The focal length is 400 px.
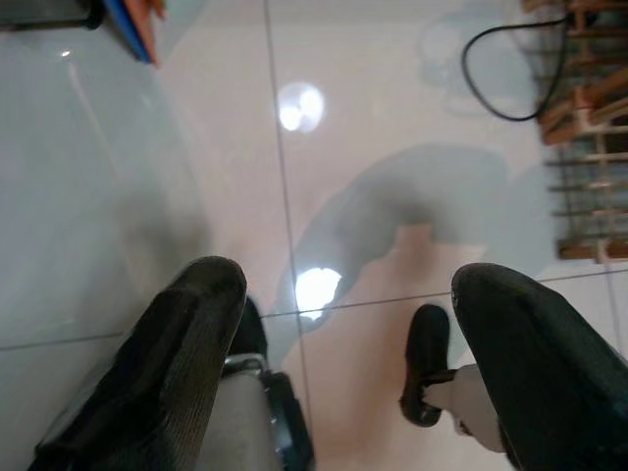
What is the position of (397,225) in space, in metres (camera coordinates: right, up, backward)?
(0.139, 0.017, -0.674)

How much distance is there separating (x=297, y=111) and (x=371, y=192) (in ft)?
0.602

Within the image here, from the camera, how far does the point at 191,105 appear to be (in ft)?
2.065

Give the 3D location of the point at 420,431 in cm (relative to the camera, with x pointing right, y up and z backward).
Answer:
(17.3, -32.6, -65.2)

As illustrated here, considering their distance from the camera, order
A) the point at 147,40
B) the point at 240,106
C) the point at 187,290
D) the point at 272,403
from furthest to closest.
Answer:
the point at 240,106 > the point at 147,40 > the point at 272,403 > the point at 187,290

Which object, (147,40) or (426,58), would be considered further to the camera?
(426,58)

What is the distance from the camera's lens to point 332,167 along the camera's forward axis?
662 mm

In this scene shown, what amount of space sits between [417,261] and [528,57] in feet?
1.378

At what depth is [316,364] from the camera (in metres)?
0.645

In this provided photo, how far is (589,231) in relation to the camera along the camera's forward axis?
0.716 m

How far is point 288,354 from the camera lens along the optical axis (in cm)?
64.1

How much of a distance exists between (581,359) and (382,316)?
24.38 inches

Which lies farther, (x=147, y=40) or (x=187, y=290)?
(x=147, y=40)

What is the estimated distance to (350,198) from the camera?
665mm

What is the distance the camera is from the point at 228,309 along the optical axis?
8.7cm

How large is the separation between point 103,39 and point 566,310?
0.732 m

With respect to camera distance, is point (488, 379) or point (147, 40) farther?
point (147, 40)

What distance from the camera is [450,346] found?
0.661 metres

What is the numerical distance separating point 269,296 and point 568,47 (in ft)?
2.195

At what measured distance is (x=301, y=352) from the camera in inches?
25.36

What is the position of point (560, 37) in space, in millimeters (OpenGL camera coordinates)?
(440, 356, -704)

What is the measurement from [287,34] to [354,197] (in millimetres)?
295

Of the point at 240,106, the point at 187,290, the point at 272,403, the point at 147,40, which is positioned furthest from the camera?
the point at 240,106
